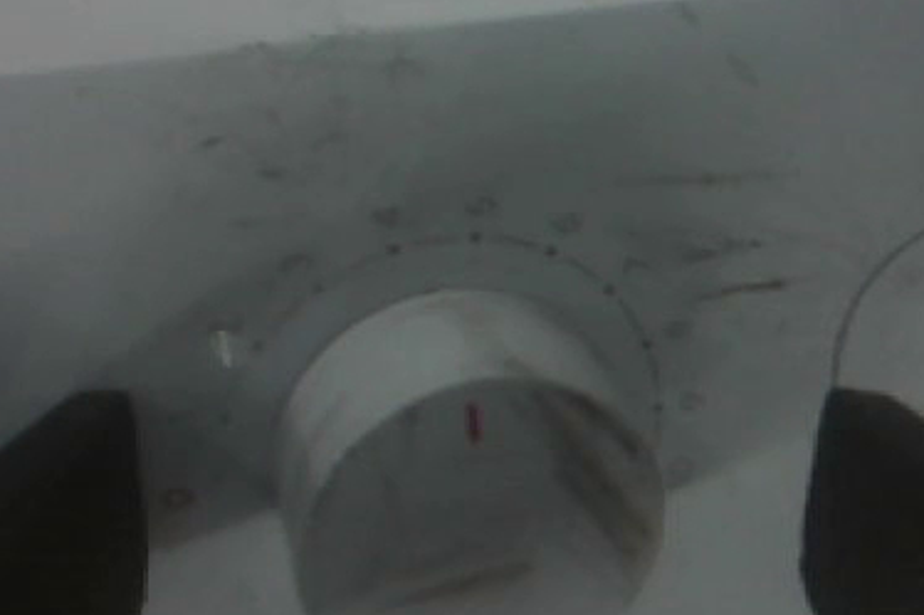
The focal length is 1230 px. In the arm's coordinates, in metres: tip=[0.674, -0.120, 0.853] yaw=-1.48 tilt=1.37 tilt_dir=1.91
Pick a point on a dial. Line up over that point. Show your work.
Dial: at (470, 490)
Going straight down, the gripper lands at: (466, 486)
Error right in the image ≈ 0.003 m
Error up in the image ≈ 0.003 m
Image right, in the arm's axes = (cos(yaw), sin(yaw)) = (cos(-1.48), sin(-1.48)) = (0.091, -0.996)
Image up, in the arm's axes = (-sin(yaw), cos(yaw)) = (0.996, 0.091)
Move = error right × image right + error up × image up = 0.003 × (0.091, -0.996) + 0.003 × (0.996, 0.091) = (0.003, -0.003) m
Target = tip + move = (0.674, -0.120) + (0.003, -0.003) = (0.677, -0.123) m
Distance to move = √(0.003² + (-0.003)²) = 0.004 m
Lined up before moving (within 0.02 m)? 0.004 < 0.02, so yes
